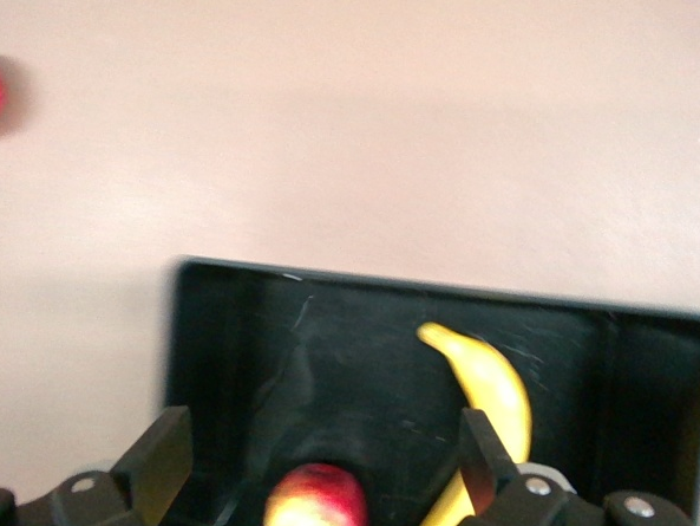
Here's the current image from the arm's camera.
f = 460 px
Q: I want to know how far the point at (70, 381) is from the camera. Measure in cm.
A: 39.5
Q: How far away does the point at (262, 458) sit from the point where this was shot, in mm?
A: 377
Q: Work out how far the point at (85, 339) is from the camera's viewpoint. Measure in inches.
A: 15.5
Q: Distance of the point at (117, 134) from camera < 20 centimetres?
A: no
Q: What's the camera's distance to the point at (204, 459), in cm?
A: 35.2
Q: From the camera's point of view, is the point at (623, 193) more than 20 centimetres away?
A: yes
